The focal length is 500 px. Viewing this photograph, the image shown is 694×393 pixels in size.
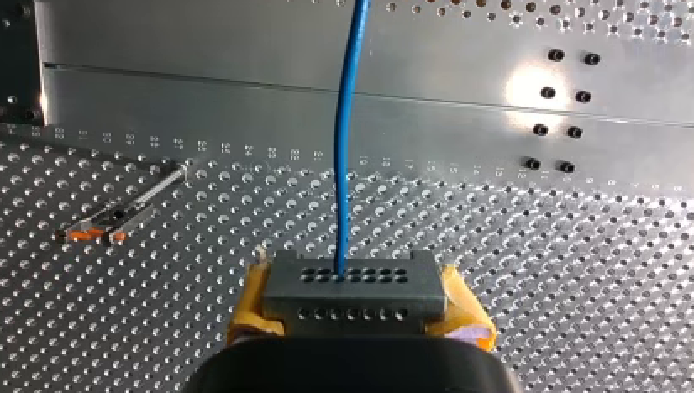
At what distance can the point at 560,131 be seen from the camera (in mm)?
435

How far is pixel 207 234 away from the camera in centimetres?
45.8

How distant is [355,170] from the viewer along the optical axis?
1.454 feet

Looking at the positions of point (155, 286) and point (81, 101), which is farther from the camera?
point (155, 286)

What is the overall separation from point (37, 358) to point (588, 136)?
557mm

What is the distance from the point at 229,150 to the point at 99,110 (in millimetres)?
110

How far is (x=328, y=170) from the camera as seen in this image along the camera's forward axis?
17.44 inches

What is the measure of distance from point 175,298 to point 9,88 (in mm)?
225

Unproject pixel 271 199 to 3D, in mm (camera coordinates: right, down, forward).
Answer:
(-67, 2, 450)

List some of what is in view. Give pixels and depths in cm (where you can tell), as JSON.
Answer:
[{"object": "blue cable", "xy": [345, 146]}, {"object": "orange-tipped clip", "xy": [113, 220], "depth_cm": 30.9}, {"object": "grey connector", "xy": [353, 286]}]

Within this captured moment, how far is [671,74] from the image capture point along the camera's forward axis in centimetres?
42.3

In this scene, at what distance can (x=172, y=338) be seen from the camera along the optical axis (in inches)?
19.18

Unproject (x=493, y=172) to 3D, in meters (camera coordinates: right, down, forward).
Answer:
(0.128, -0.021, 0.445)

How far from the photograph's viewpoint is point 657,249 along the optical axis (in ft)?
1.532

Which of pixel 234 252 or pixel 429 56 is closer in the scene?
pixel 429 56

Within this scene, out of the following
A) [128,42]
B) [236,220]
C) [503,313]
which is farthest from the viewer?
[503,313]

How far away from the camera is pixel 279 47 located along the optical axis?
1.359ft

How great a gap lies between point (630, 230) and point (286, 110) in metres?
0.328
